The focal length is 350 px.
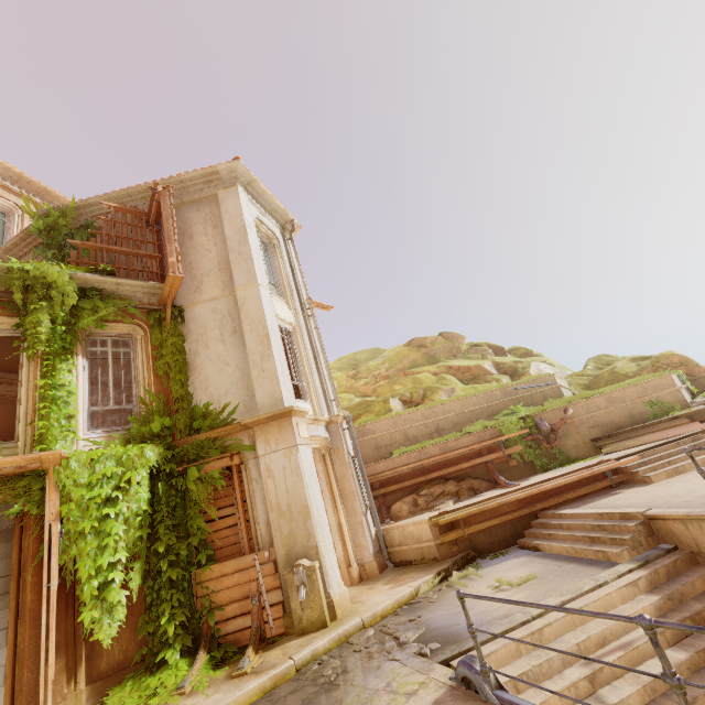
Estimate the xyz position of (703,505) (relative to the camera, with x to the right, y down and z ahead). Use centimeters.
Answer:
(621, 270, 624)

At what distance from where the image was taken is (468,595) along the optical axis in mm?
4059

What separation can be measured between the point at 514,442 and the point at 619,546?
6.22 metres

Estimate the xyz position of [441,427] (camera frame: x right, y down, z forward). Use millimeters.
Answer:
(3597, 3060, 14297)

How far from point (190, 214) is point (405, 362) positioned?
1921 centimetres

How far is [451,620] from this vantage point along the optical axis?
6086 mm

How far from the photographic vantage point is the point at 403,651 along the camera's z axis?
5422 mm

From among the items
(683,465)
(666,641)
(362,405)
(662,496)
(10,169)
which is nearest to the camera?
(666,641)

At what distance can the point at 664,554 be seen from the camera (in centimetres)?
620

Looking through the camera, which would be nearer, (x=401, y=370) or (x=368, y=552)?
(x=368, y=552)

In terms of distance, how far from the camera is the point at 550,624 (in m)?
5.18

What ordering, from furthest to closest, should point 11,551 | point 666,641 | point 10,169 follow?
point 10,169 > point 11,551 > point 666,641

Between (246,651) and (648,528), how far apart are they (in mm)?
7835

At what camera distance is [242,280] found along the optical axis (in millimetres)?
10312

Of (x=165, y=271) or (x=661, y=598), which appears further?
(x=165, y=271)

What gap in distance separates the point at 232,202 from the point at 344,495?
9804mm

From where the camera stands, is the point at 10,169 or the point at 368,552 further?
the point at 10,169

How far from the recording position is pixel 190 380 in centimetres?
948

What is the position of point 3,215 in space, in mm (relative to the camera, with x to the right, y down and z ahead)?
(-13314, -5237, 13461)

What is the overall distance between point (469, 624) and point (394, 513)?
7687mm

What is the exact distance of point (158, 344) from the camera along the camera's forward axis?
9609mm

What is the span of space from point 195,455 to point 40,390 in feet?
11.5

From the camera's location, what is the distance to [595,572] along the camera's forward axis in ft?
20.5
